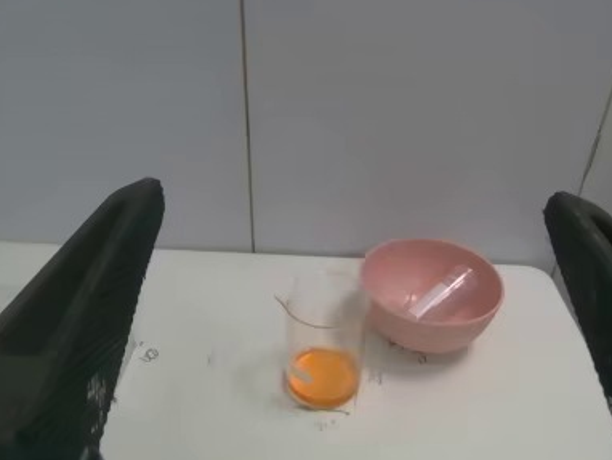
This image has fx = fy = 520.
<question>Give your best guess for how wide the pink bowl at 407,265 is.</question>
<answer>Approximately 0.141 meters</answer>
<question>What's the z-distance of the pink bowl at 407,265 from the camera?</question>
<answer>Approximately 0.607 meters</answer>
